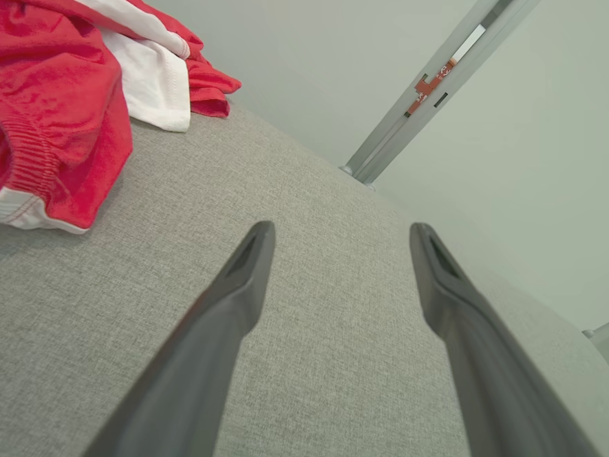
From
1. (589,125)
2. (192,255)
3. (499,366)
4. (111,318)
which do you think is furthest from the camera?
(589,125)

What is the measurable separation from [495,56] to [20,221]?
2.385 feet

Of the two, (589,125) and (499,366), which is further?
(589,125)

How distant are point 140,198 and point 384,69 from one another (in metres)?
0.568

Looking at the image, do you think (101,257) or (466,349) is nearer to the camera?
(466,349)

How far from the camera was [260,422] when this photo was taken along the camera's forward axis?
0.189m

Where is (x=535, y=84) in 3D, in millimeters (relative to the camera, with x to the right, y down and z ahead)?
(453, -284, 606)

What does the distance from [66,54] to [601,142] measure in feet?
2.959

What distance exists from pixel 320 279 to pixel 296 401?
0.097 meters

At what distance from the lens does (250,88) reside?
0.699 metres

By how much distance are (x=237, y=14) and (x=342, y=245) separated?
1.753ft

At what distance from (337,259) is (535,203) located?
2.293ft

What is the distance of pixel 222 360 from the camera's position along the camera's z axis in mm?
71

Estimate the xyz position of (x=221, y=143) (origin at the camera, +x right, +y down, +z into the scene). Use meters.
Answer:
(-0.078, -0.083, 0.330)

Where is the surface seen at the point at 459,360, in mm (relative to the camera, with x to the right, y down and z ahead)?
(33, 28, 69)

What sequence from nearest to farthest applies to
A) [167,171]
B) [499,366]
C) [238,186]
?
[499,366] → [167,171] → [238,186]

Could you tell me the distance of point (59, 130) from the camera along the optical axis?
170mm

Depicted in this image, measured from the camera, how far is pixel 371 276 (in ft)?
1.038

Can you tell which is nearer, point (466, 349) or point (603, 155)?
point (466, 349)

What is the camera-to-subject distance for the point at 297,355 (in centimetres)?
22.4

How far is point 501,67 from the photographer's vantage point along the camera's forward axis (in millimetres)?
598

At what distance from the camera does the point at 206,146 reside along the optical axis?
0.315 meters

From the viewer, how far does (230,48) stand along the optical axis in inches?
25.83
